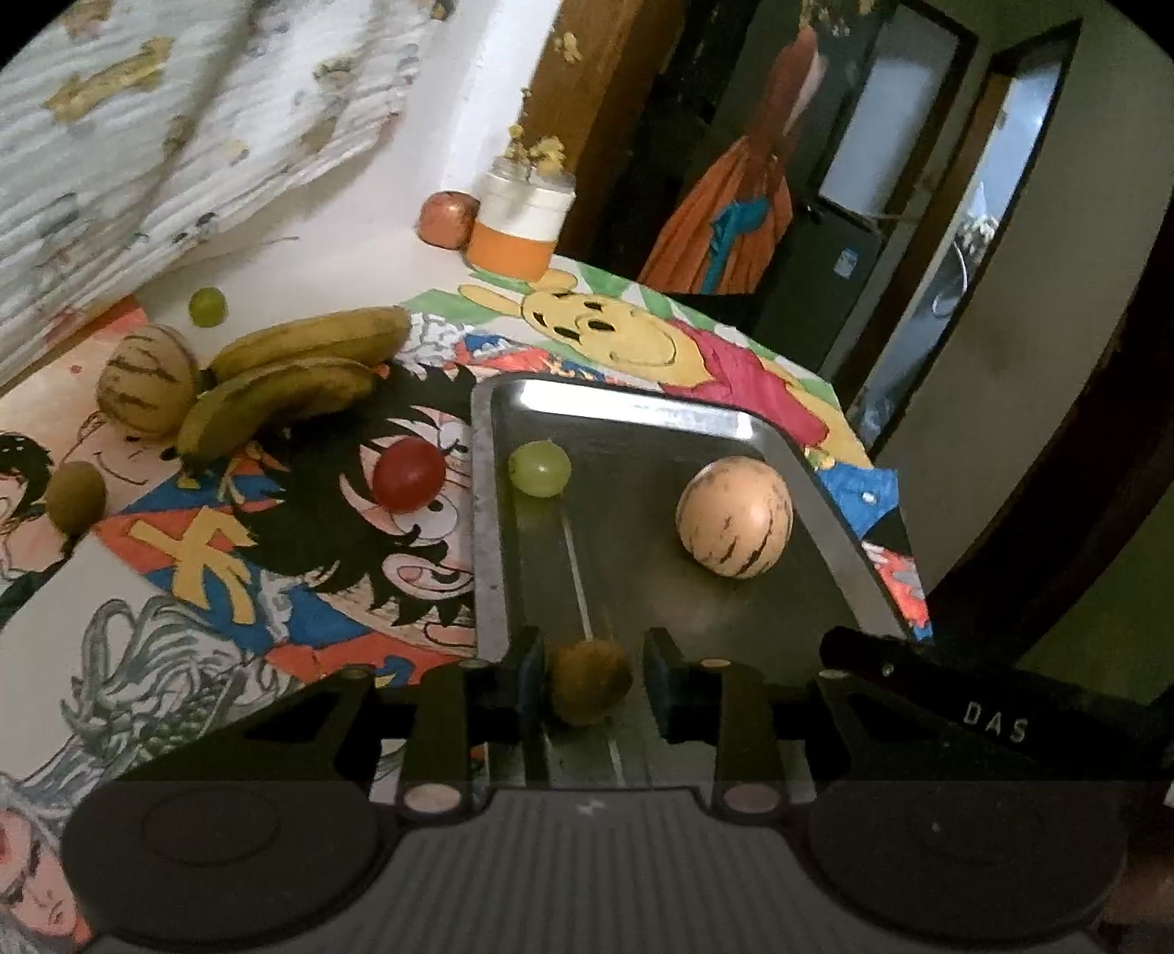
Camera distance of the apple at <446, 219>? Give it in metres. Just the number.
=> 0.462
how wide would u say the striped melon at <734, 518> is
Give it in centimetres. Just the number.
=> 5.2
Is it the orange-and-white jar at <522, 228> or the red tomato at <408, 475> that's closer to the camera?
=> red tomato
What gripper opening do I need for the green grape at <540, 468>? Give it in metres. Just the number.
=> 0.028
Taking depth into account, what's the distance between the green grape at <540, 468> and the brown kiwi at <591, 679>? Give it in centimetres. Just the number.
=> 11.4
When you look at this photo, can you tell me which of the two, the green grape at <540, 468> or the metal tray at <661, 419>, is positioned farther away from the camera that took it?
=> metal tray
